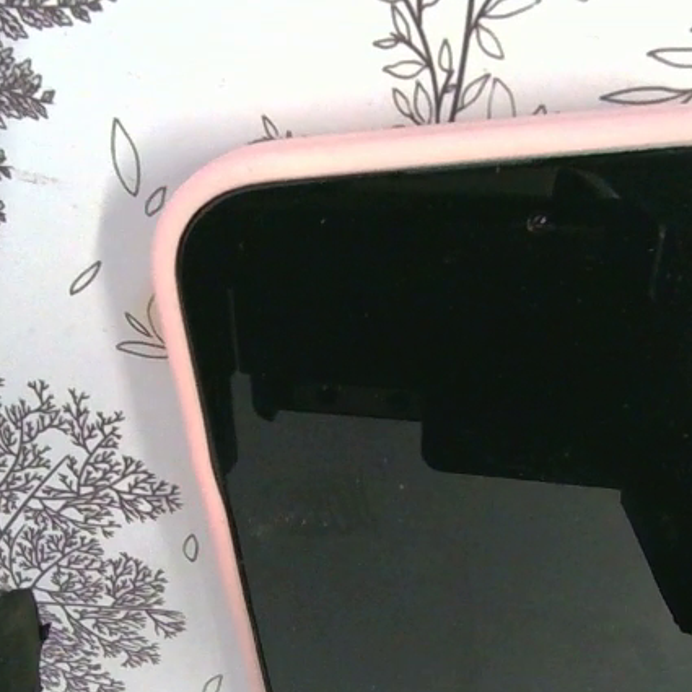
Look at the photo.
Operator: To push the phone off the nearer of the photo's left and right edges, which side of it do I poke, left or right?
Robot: left
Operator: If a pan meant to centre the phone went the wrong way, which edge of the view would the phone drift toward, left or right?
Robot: right
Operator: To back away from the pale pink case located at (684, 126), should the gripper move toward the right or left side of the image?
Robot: left
